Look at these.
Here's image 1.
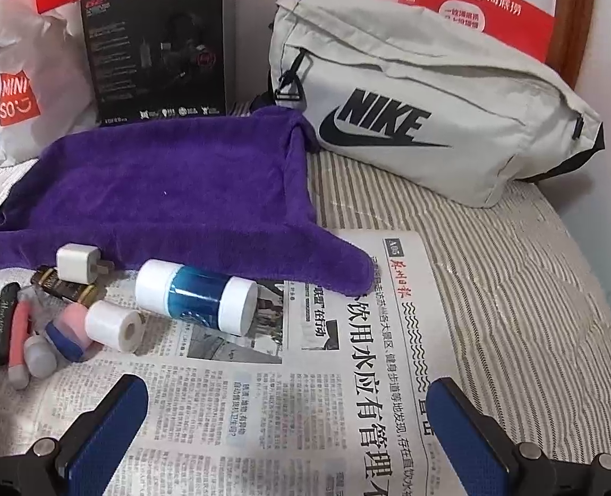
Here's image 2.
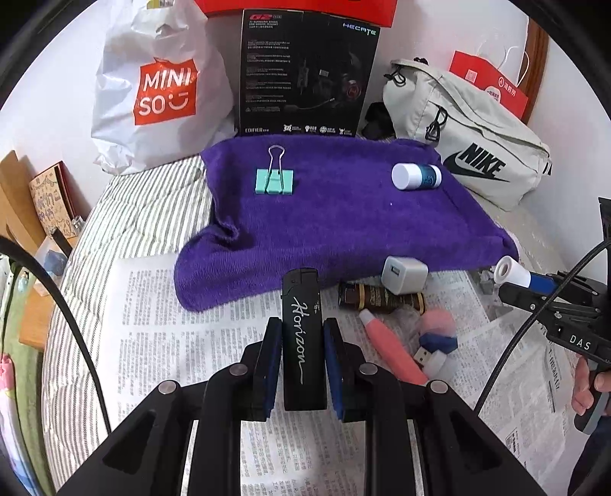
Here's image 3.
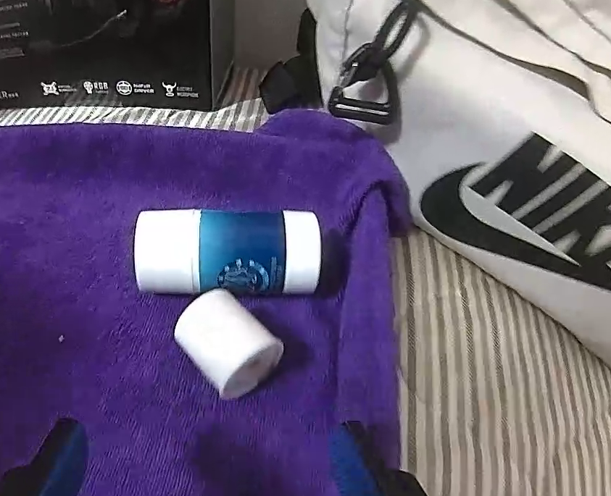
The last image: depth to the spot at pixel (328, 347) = 184 mm
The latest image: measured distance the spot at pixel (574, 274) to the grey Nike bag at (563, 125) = 69 mm
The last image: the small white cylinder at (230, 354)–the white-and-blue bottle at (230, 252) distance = 43 mm
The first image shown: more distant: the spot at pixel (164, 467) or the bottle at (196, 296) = the bottle at (196, 296)
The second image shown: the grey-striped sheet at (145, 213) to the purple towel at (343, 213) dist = 232 mm
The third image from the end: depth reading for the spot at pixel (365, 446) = 153 mm
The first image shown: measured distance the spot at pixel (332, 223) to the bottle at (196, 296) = 147 mm
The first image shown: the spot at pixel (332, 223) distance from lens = 290 mm
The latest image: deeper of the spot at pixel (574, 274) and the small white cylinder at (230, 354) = the spot at pixel (574, 274)
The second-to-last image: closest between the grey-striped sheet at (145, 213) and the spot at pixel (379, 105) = the grey-striped sheet at (145, 213)
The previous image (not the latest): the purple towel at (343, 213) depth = 245 mm
